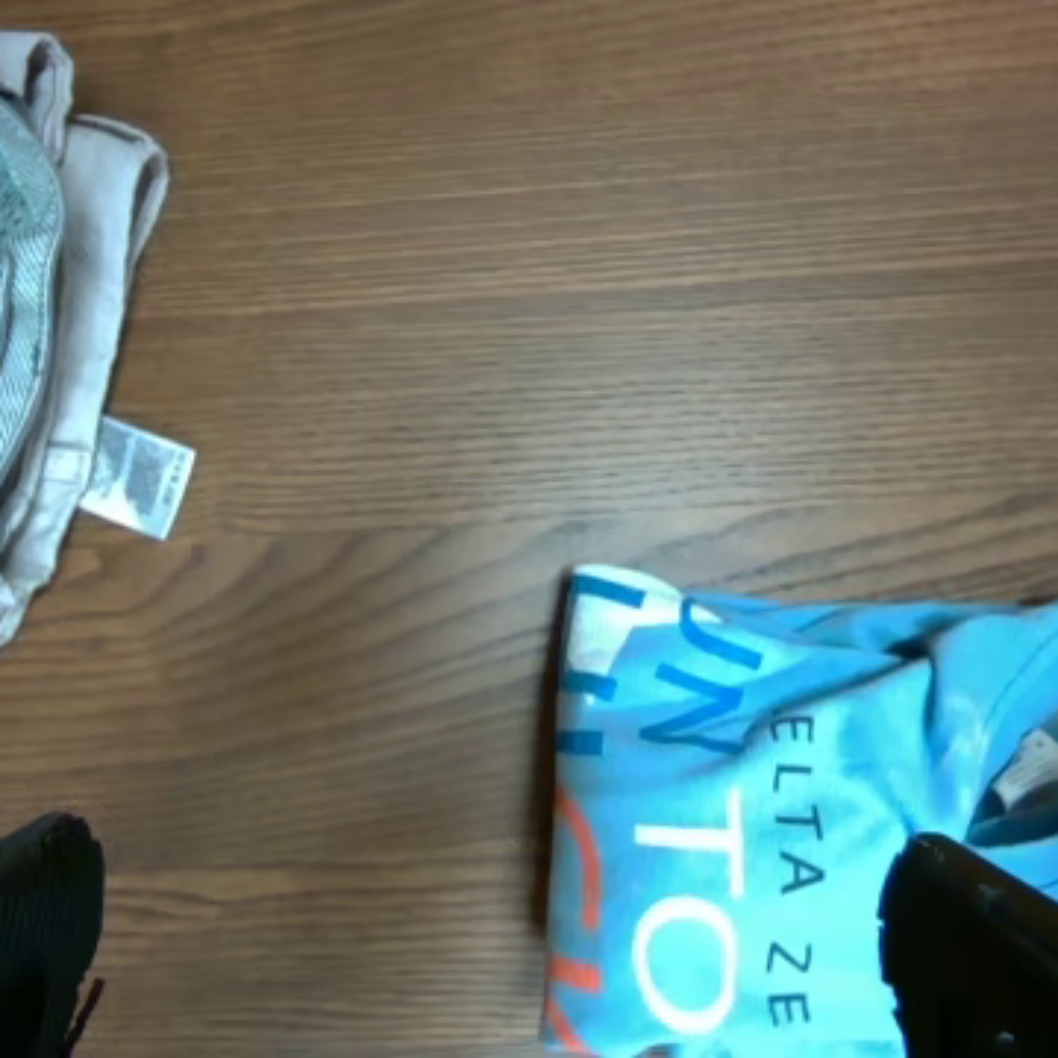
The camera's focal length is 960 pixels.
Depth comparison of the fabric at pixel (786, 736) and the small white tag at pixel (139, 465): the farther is the small white tag.
